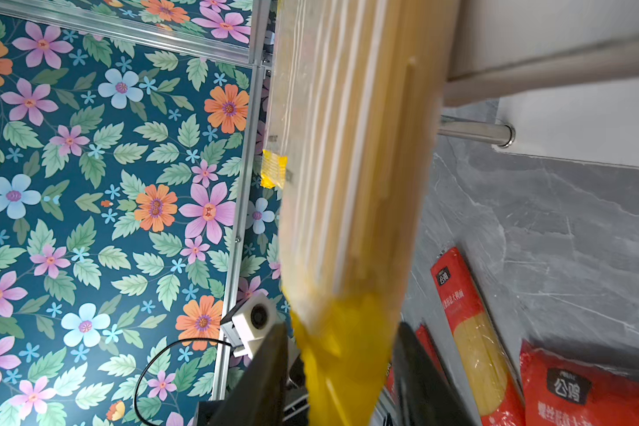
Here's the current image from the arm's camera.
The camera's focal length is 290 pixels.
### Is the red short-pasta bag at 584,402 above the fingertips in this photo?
no

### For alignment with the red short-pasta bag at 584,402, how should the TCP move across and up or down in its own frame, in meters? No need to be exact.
0.25 meters right / 0.23 meters down

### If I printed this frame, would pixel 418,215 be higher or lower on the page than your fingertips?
higher

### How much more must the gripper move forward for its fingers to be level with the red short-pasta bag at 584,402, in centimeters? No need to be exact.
10 centimeters

